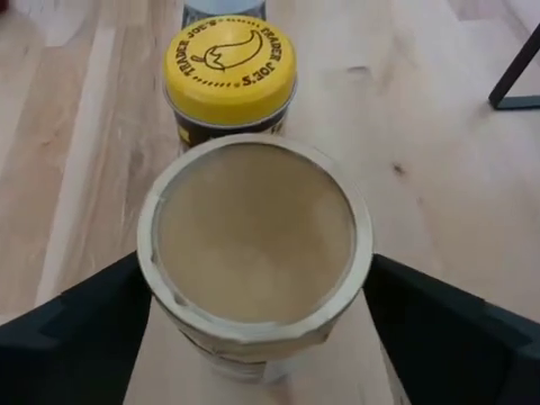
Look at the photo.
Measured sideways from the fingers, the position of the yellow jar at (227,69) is 10 mm to the left.
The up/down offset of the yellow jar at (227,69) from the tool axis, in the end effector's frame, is 55 mm up.
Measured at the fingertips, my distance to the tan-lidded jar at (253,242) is 13 mm.
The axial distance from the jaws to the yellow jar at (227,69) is 37 mm.
